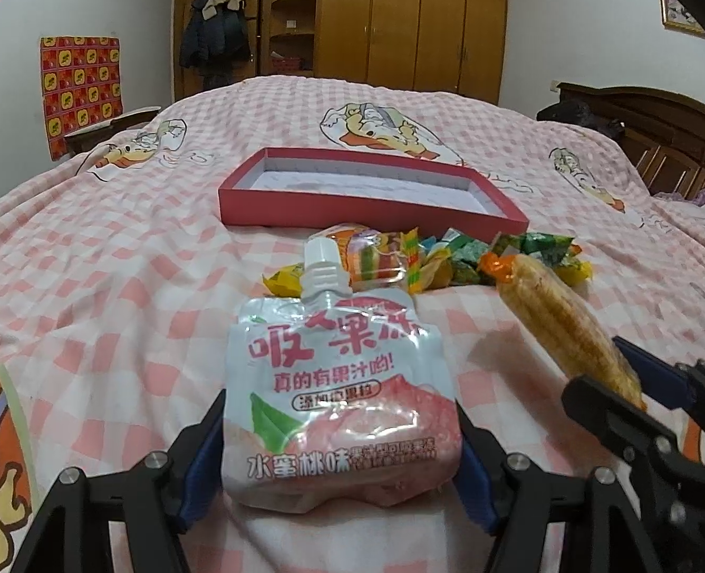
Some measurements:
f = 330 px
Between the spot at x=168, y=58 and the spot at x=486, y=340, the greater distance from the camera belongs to the spot at x=168, y=58.
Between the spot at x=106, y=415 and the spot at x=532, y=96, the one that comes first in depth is the spot at x=106, y=415.
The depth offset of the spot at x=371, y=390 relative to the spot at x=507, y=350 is -5 cm.
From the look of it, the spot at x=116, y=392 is 10 cm from the camera.
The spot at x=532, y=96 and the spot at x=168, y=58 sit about 328 cm from each other.
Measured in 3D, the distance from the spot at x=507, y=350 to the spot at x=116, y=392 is 18 cm.
